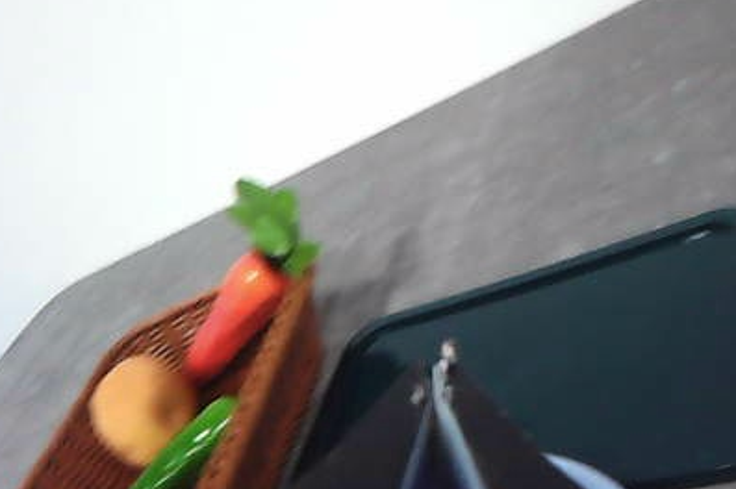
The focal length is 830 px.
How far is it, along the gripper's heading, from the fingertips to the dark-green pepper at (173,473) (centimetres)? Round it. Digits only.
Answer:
30
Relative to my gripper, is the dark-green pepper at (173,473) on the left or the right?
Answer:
left
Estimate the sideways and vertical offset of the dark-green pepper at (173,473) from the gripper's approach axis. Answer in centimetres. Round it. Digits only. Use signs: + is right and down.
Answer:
(-15, 24)
